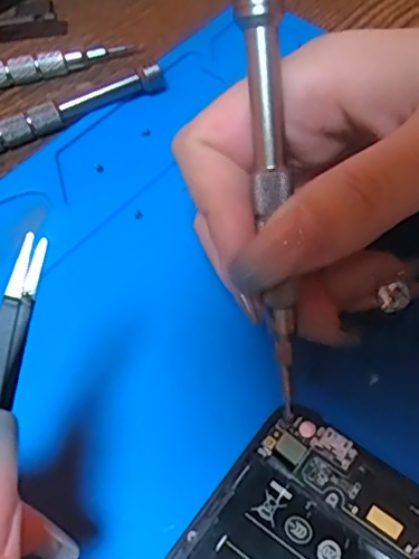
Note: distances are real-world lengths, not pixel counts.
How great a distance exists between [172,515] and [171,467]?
0.012 meters

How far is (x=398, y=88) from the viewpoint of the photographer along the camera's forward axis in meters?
0.141

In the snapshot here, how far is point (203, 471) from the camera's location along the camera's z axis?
16.8cm

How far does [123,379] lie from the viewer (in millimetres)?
182

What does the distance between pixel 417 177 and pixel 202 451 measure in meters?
0.091

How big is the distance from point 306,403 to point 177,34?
172 mm

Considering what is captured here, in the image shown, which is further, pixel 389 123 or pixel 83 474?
pixel 83 474

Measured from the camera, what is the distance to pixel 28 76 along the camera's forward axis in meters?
0.250

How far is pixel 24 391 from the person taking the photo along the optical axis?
18.0cm

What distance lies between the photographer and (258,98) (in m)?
0.144

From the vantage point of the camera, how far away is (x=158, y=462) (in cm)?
17.0

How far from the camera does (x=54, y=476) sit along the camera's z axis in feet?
0.553

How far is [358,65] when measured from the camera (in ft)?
0.461

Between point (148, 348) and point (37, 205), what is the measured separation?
0.228 feet

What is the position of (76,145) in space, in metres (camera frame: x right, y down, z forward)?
(-0.049, -0.049, 0.231)

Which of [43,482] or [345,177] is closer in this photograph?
[345,177]

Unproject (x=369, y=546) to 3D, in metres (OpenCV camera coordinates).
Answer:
(0.038, 0.063, 0.149)

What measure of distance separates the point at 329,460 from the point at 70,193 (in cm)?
12.4

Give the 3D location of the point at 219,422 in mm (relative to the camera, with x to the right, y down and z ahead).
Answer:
(3, 39, 174)

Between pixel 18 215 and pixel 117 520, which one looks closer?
pixel 117 520

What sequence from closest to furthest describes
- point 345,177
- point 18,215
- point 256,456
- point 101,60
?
point 345,177 < point 256,456 < point 18,215 < point 101,60

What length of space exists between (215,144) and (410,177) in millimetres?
47

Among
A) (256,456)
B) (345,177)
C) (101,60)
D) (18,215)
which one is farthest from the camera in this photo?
(101,60)
